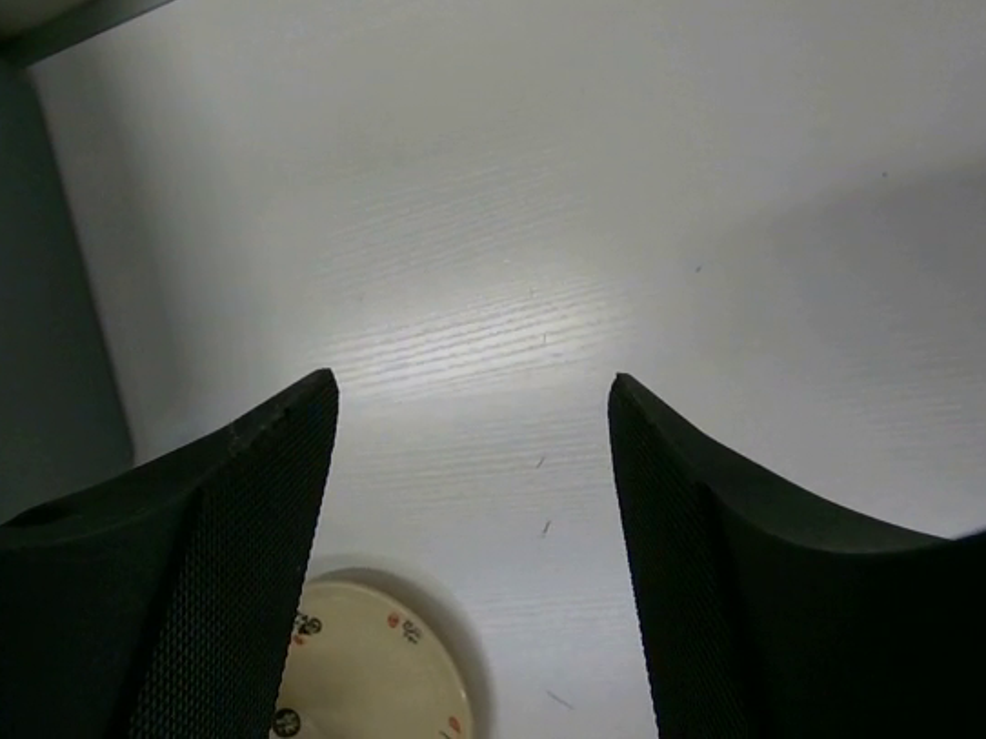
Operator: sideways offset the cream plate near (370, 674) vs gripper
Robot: left 7cm
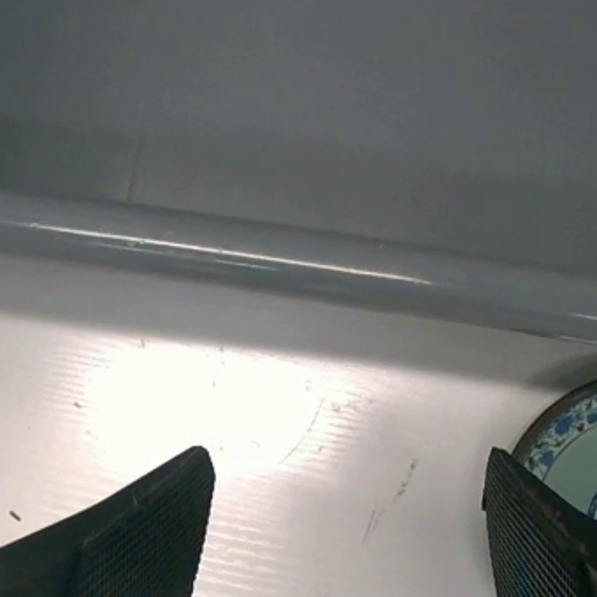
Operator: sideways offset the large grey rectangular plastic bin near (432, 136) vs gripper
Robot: right 3cm
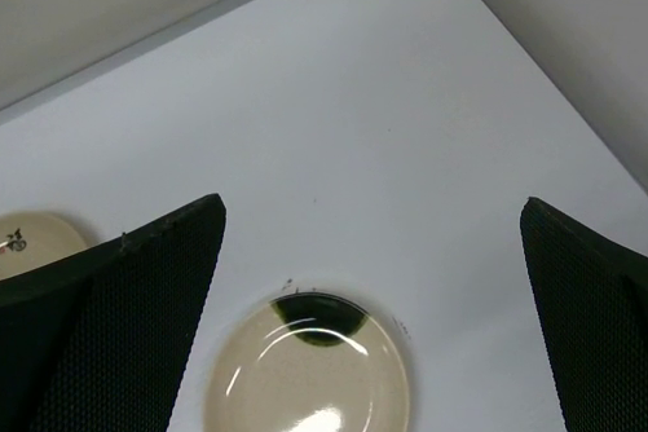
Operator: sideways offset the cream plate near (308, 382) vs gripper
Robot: left 6cm
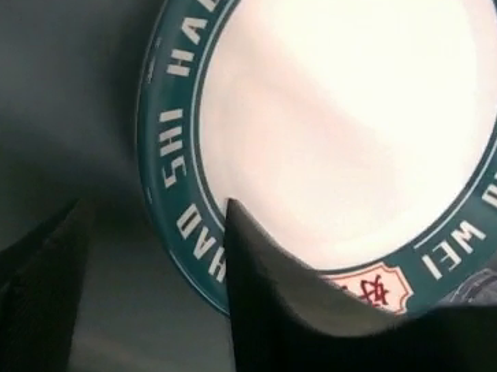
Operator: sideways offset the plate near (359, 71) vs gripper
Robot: right 8cm
